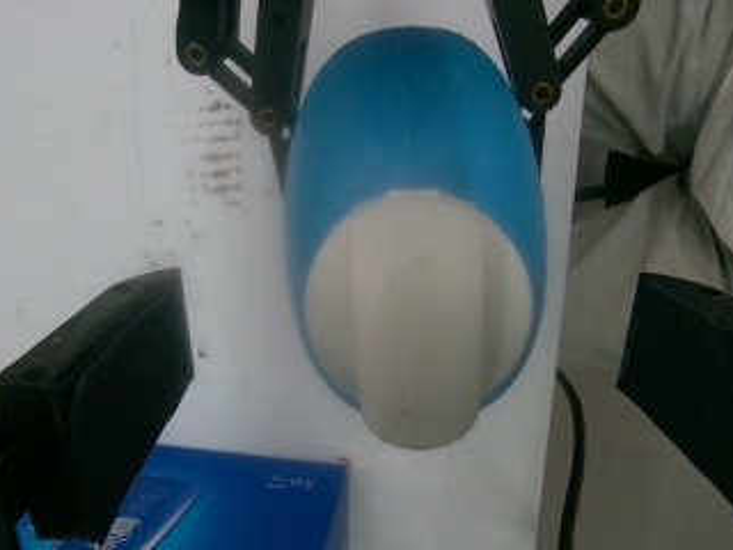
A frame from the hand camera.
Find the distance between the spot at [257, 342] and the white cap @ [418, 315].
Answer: 32.2 centimeters
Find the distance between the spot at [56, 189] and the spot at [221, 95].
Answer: 14.7 centimeters
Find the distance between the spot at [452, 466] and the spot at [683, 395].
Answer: 31.7 centimeters
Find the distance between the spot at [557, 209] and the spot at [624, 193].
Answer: 29.3 centimeters
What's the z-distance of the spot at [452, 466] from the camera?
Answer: 37.2 centimeters
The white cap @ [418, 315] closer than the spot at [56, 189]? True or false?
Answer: true
